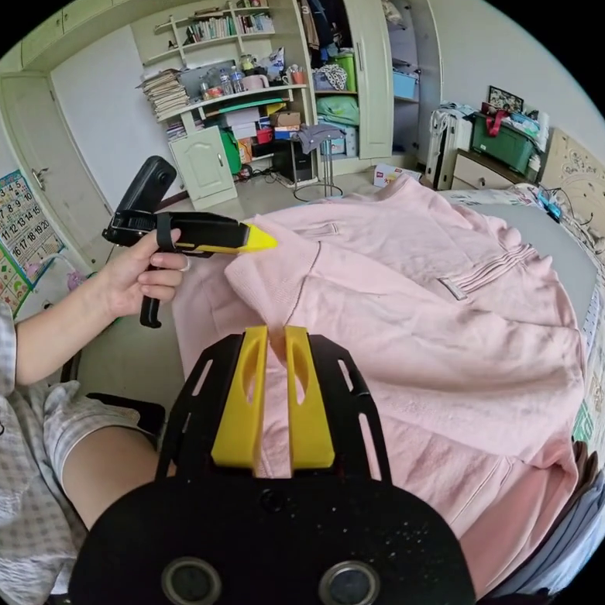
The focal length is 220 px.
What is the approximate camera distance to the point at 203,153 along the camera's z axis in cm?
231.6

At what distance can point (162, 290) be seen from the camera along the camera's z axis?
26.5 cm

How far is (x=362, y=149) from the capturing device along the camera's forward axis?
3.08m

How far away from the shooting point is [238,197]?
2.91 m

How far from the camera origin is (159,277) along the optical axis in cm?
25.6

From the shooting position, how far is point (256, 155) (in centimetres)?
300.9

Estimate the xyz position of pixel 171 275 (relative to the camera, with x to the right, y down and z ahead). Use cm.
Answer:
(-17.7, -4.2, 26.2)

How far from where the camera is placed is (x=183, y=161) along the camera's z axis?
2.27m

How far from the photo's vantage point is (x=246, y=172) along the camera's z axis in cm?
321.0

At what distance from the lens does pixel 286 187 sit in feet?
9.70
